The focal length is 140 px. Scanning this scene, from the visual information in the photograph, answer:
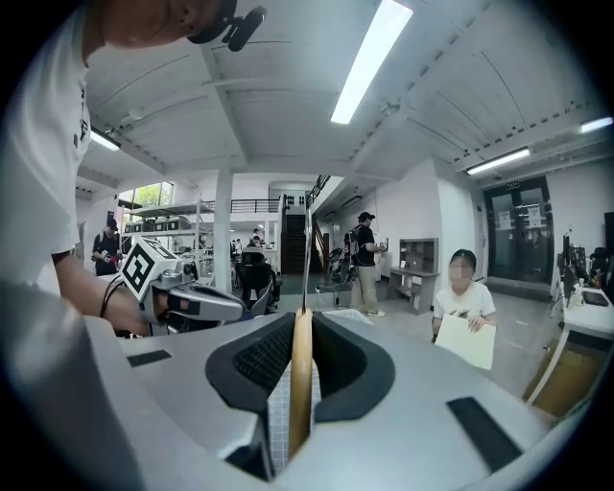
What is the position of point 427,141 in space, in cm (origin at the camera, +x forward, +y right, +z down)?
(166.5, 197.4, -169.8)

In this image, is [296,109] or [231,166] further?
[231,166]

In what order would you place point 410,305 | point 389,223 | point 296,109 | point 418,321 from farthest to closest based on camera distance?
point 389,223, point 410,305, point 418,321, point 296,109

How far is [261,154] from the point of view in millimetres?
2408

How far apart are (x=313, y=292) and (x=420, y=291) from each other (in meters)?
1.99

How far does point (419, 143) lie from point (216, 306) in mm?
3126

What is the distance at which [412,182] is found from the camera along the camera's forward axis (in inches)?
100.47

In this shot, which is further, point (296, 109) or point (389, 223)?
point (389, 223)

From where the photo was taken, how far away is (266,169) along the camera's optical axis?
2503mm

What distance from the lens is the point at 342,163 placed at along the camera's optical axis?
105.20 inches

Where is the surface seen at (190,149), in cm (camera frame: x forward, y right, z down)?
(183.7, -205.2, -166.7)

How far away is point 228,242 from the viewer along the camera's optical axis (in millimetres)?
2457

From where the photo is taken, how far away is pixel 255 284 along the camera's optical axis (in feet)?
6.07

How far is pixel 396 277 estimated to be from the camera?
2.85m

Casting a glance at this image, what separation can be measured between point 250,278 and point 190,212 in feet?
5.78

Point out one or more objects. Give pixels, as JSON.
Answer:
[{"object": "thin metal hook", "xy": [307, 250]}]

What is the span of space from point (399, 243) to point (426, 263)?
0.81m

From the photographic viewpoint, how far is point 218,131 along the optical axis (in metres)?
1.62
